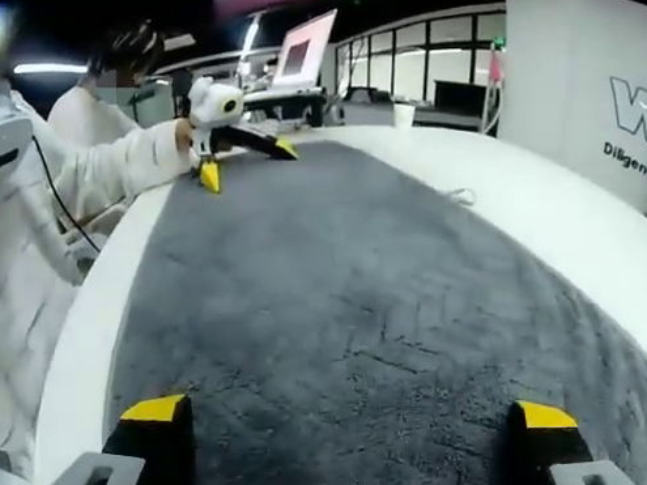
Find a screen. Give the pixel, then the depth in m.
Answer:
[307, 45], 0.664 m

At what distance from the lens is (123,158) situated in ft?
1.294

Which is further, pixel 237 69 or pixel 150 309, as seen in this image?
pixel 237 69

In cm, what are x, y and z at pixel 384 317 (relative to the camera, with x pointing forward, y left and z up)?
(15.2, -3.5, -4.3)

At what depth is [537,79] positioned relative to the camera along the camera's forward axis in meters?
1.642

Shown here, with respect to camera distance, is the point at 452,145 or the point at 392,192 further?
the point at 452,145

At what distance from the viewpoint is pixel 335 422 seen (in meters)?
0.099

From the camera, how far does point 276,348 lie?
0.136 metres

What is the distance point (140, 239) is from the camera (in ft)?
0.853

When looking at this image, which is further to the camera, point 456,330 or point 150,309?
point 150,309

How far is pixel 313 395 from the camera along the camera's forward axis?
11.1 centimetres

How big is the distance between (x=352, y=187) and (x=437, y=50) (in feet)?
15.006

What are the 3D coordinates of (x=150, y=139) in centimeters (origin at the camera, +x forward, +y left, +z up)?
(40.3, 31.0, 19.5)

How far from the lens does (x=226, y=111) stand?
374 millimetres

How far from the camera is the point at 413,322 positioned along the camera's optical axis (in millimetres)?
147

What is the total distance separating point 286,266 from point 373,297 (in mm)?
68

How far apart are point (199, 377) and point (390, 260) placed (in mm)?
150

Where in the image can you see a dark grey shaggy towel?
[366,306]

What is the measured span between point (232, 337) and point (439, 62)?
4714 mm

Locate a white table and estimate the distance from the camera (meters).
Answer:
(562, 201), 0.348 meters
